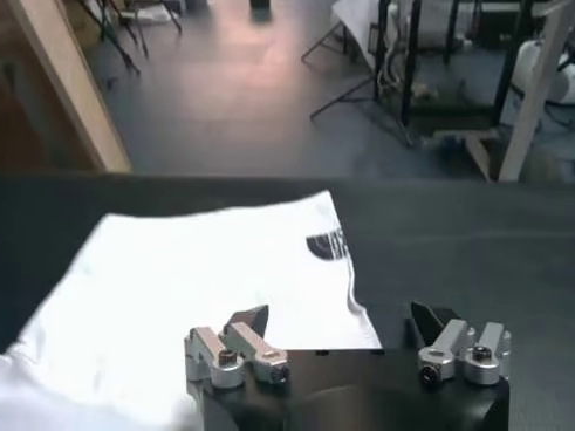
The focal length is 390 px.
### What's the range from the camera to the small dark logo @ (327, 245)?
26.6cm

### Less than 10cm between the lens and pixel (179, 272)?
nope

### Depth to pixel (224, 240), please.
27.9cm

